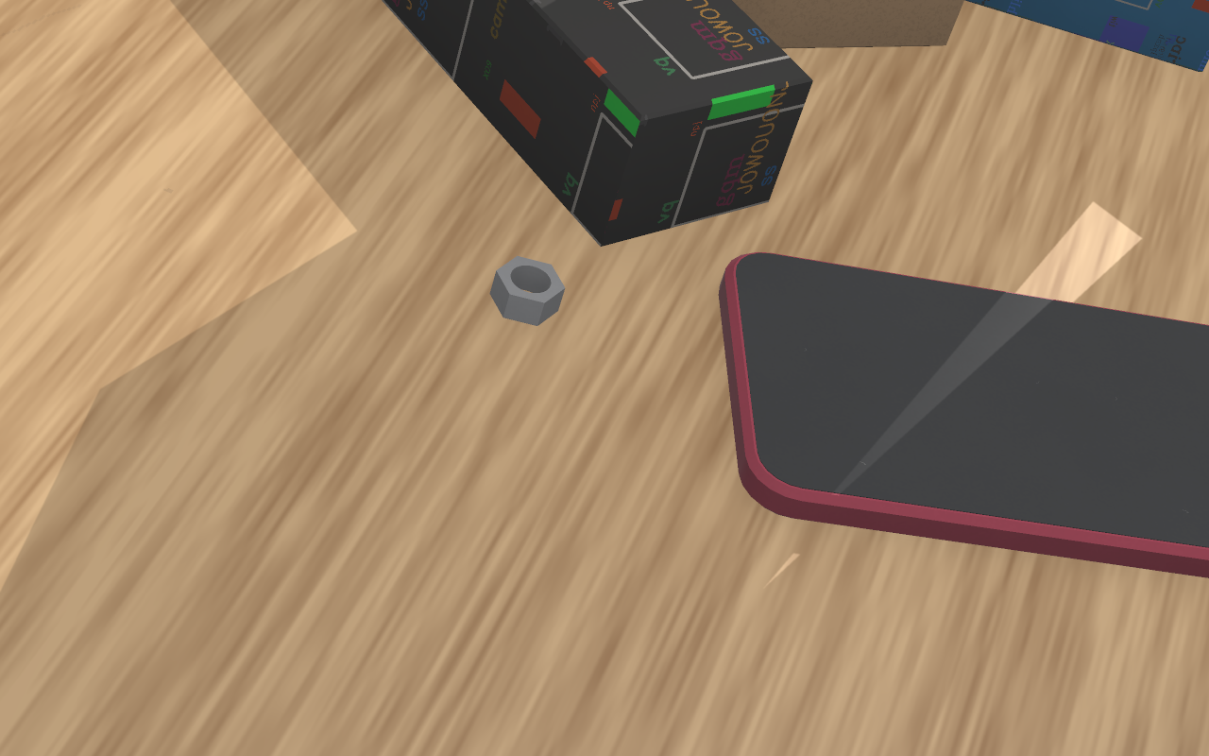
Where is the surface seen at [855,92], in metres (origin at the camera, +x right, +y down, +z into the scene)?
(0.061, -0.070, 0.614)

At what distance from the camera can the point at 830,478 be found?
0.496 meters

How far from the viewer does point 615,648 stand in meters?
0.461

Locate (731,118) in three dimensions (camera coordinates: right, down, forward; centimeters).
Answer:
(2.7, -5.6, 54.0)

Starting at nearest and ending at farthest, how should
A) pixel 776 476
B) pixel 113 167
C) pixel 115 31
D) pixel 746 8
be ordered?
pixel 776 476, pixel 113 167, pixel 115 31, pixel 746 8

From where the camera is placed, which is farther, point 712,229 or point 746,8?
point 746,8

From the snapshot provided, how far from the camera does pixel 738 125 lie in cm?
54.3

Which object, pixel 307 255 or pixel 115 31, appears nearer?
pixel 307 255

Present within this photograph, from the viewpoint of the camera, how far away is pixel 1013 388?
0.531m

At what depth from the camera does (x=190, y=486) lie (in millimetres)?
464

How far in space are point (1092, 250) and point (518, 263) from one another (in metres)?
0.148

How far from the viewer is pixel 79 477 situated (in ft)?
1.507

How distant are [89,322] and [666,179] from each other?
0.423 ft

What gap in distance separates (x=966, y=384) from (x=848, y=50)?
0.130 m

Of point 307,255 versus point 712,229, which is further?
point 712,229

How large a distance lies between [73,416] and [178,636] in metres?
0.056

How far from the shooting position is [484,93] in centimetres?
56.6

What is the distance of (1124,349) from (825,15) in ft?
0.398

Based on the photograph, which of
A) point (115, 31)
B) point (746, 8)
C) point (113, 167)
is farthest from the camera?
point (746, 8)

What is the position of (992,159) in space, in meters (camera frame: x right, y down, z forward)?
(0.094, -0.053, 0.607)

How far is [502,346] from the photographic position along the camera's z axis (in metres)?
0.514

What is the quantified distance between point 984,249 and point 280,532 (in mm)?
197

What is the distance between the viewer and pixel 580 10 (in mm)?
545
